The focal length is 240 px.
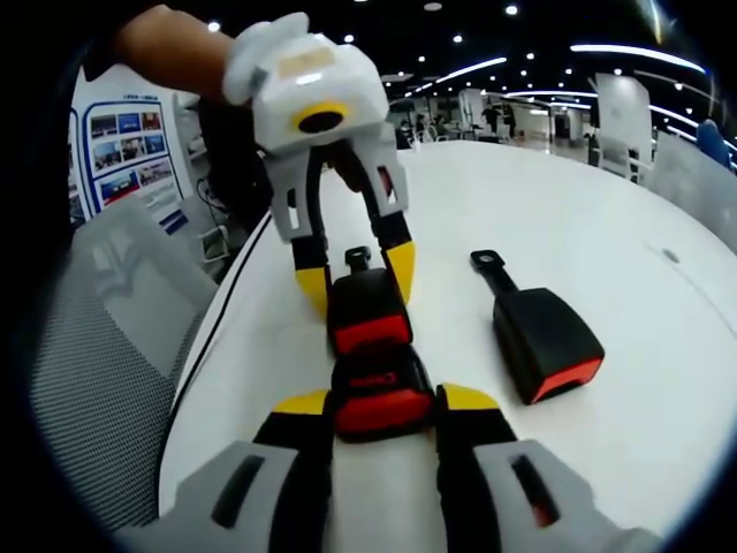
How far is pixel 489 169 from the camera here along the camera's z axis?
54.7cm

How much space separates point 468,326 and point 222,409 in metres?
0.186

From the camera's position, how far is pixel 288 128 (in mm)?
99

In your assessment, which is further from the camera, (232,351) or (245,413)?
(232,351)

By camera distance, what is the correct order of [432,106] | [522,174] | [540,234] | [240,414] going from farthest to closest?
[432,106] > [522,174] > [540,234] > [240,414]

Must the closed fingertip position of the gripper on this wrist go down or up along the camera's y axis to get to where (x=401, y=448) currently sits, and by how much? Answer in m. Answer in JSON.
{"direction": "down", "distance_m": 0.023}

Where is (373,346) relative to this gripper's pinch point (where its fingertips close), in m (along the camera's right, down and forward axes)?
(-0.006, -0.025, 0.010)

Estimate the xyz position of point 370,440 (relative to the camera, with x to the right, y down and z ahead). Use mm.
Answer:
(-3, 82, 107)

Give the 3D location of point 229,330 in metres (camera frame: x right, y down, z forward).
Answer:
(-0.142, 0.046, 0.202)

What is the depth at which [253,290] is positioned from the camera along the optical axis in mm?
253

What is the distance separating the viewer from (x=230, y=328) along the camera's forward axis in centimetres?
20.2

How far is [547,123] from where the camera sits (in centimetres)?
363.2

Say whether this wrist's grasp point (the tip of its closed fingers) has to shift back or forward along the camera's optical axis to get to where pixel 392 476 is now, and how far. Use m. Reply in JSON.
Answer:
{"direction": "back", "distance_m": 0.035}

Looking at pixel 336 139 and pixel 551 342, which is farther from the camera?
pixel 336 139

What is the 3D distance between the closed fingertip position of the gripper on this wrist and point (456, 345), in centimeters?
5.8

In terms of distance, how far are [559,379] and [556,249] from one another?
0.191 m

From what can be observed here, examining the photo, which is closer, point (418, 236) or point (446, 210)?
point (418, 236)

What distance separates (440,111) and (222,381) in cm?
634.5

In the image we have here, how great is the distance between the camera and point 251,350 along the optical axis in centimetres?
17.6

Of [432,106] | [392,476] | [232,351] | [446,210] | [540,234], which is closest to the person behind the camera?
[392,476]

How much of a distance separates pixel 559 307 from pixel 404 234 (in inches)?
4.56

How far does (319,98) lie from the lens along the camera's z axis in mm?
86

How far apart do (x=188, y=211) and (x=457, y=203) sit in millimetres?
2017

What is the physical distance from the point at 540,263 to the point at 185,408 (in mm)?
345

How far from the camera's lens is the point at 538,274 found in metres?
0.189

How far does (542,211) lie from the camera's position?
0.301 m

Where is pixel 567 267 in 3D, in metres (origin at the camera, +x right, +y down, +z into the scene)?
(0.190, -0.015, 0.188)
